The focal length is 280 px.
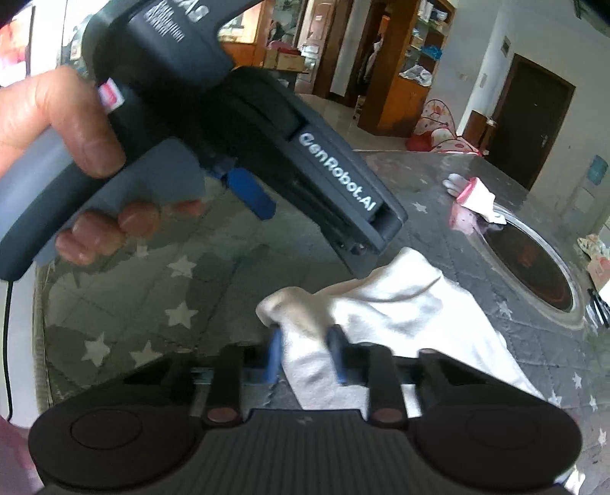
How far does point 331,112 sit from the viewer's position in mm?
3589

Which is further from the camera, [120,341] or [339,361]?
[120,341]

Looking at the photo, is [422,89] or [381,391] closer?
[381,391]

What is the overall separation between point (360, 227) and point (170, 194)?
8.5 centimetres

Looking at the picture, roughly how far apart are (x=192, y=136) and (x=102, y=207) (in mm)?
49

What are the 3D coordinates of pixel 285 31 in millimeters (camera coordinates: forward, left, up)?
(3575, 319, 3899)

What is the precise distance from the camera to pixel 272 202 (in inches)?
9.03

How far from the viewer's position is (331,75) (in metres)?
3.968

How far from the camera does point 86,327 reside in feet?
0.476

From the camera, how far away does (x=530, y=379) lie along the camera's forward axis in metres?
0.185

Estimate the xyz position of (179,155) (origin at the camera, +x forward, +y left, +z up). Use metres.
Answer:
(0.112, 0.056, 0.048)

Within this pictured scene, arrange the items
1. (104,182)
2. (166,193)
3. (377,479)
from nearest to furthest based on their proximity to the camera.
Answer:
(377,479) → (104,182) → (166,193)

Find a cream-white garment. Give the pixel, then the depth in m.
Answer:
[400, 316], 0.180 m

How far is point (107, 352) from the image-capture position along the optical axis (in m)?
0.139

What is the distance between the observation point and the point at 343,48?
3.669 meters

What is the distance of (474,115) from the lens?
291.3cm

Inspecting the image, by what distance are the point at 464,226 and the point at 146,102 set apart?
1.332ft
